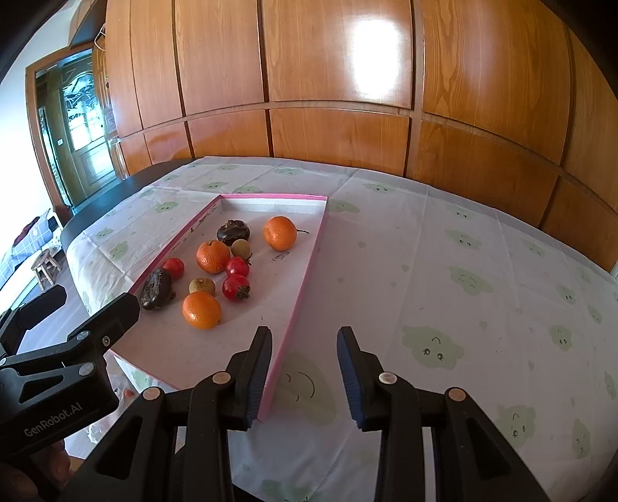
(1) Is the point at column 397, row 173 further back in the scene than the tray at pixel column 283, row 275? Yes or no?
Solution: yes
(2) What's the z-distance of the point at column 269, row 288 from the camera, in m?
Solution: 0.249 m
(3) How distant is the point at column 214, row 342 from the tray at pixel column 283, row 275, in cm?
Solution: 10.5 cm
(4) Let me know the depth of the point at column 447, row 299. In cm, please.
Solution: 23.4 cm
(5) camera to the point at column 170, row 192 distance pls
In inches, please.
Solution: 19.5 in
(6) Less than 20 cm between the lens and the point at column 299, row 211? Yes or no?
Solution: no
